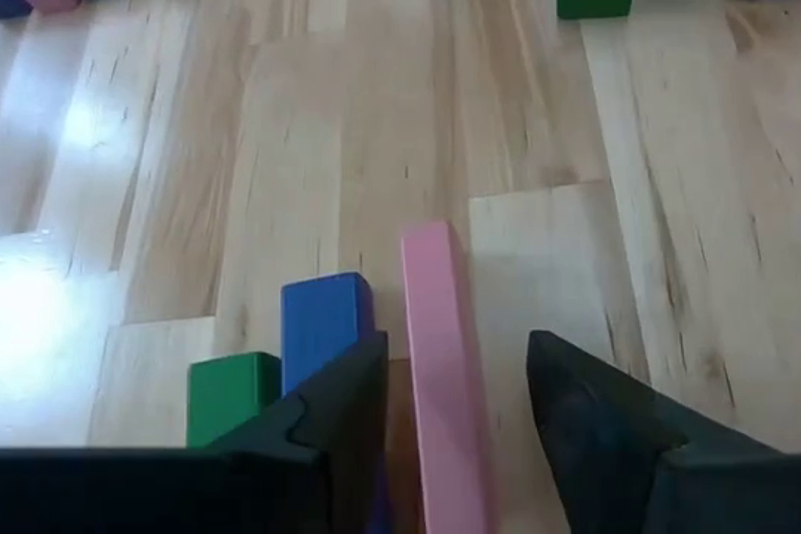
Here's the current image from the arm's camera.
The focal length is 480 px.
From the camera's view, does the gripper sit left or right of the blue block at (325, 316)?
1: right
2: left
1
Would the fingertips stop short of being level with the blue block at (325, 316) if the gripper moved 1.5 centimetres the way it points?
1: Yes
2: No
1
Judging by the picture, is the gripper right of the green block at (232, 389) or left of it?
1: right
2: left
1
